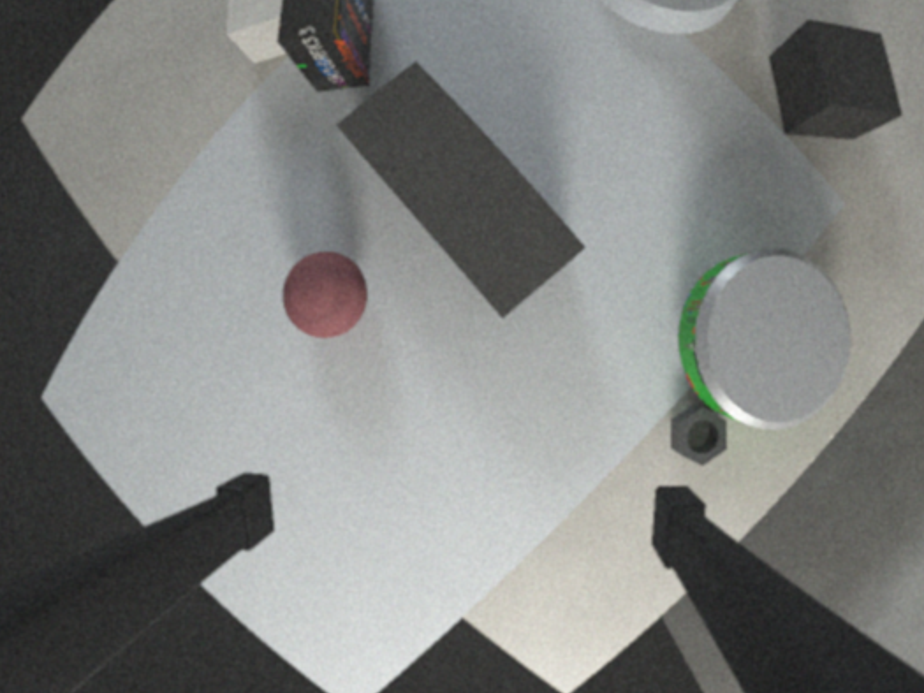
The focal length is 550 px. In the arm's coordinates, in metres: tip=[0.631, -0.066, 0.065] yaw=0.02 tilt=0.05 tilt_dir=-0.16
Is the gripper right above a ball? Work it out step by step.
Ball: at (324, 294)
Where the gripper would land: (475, 429)
Offset right in the picture ≈ -0.063 m
Offset up in the picture ≈ 0.063 m
Picture right, in the arm's axes = (cos(yaw), sin(yaw)) = (cos(0.02), sin(0.02)) = (1.000, 0.020)
Picture up, in the arm's axes = (-sin(yaw), cos(yaw)) = (-0.020, 1.000)
Move = offset right × picture right + offset up × picture up = -0.063 × (1.000, 0.020) + 0.063 × (-0.020, 1.000) = (-0.064, 0.062) m
Goal = tip + move = (0.631, -0.066) + (-0.064, 0.062) = (0.567, -0.004) m
Length of the move = √((-0.064)² + 0.062²) = 0.089 m
Lined up (within 0.02 m)? 0.089 ≥ 0.02, so no
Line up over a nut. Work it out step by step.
Nut: at (708, 445)
Where the gripper would land: (475, 429)
Offset right in the picture ≈ 0.116 m
Offset up in the picture ≈ -0.007 m
Picture right, in the arm's axes = (cos(yaw), sin(yaw)) = (cos(0.02), sin(0.02)) = (1.000, 0.020)
Picture up, in the arm's axes = (-sin(yaw), cos(yaw)) = (-0.020, 1.000)
Move = offset right × picture right + offset up × picture up = 0.116 × (1.000, 0.020) + (-0.007) × (-0.020, 1.000) = (0.116, -0.005) m
Goal = tip + move = (0.631, -0.066) + (0.116, -0.005) = (0.747, -0.071) m
Length of the move = √(0.116² + (-0.005)²) = 0.116 m
Lined up before the move (within 0.02 m)? 0.116 ≥ 0.02, so no
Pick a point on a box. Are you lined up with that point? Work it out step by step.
Box: at (328, 18)
Where the gripper would land: (475, 429)
Offset right in the picture ≈ -0.063 m
Offset up in the picture ≈ 0.180 m
Picture right, in the arm's axes = (cos(yaw), sin(yaw)) = (cos(0.02), sin(0.02)) = (1.000, 0.020)
Picture up, in the arm's axes = (-sin(yaw), cos(yaw)) = (-0.020, 1.000)
Move = offset right × picture right + offset up × picture up = -0.063 × (1.000, 0.020) + 0.180 × (-0.020, 1.000) = (-0.067, 0.179) m
Goal = tip + move = (0.631, -0.066) + (-0.067, 0.179) = (0.564, 0.113) m
Length of the move = √((-0.067)² + 0.179²) = 0.191 m
Lined up (within 0.02 m)? 0.191 ≥ 0.02, so no
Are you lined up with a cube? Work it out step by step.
Cube: at (833, 81)
Where the gripper would land: (475, 429)
Offset right in the picture ≈ 0.168 m
Offset up in the picture ≈ 0.174 m
Picture right, in the arm's axes = (cos(yaw), sin(yaw)) = (cos(0.02), sin(0.02)) = (1.000, 0.020)
Picture up, in the arm's axes = (-sin(yaw), cos(yaw)) = (-0.020, 1.000)
Move = offset right × picture right + offset up × picture up = 0.168 × (1.000, 0.020) + 0.174 × (-0.020, 1.000) = (0.165, 0.177) m
Goal = tip + move = (0.631, -0.066) + (0.165, 0.177) = (0.796, 0.111) m
Length of the move = √(0.165² + 0.177²) = 0.242 m
Lined up (within 0.02 m)? 0.242 ≥ 0.02, so no
